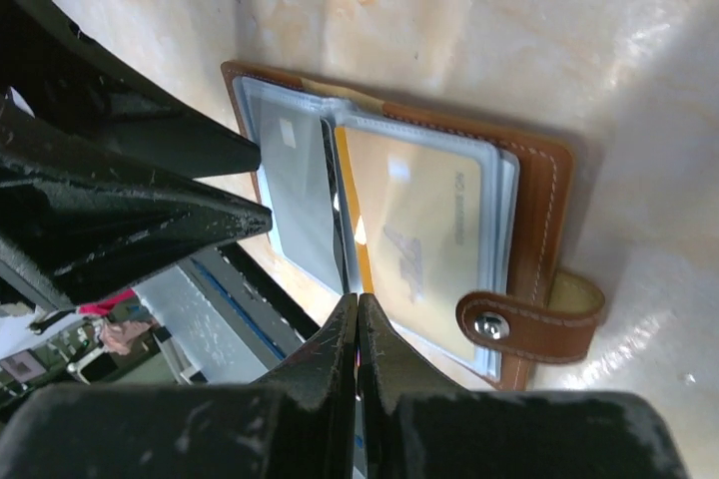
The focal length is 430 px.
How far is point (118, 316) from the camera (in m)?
2.78
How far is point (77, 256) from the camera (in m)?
0.15
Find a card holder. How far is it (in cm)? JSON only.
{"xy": [533, 313], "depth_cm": 11.3}
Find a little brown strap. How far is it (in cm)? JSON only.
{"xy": [551, 331], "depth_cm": 11.3}
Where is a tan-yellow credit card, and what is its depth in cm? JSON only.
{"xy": [412, 184], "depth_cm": 13.4}
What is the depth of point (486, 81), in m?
0.11
